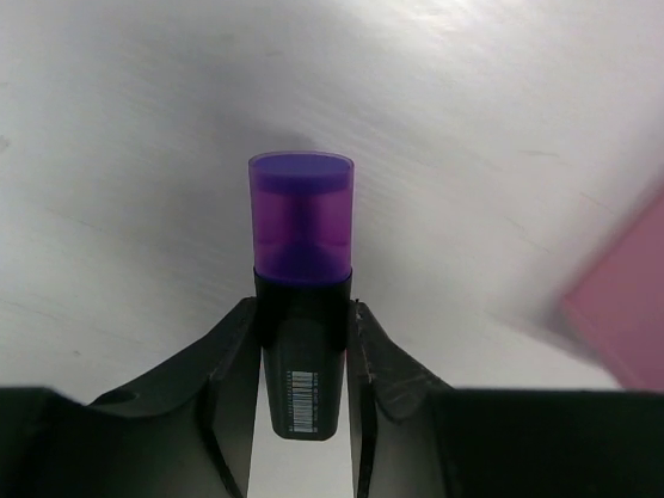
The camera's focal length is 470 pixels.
Estimate depth: the spot at [465, 62].
(A) 0.084 m (B) 0.052 m (C) 0.033 m (D) 0.135 m
(D) 0.135 m
i need the depth for the spot at [103, 283]
(A) 0.330 m (B) 0.162 m
(B) 0.162 m
I want to know how far the spot at [266, 357] is from the camera.
(A) 0.143 m (B) 0.069 m
(A) 0.143 m
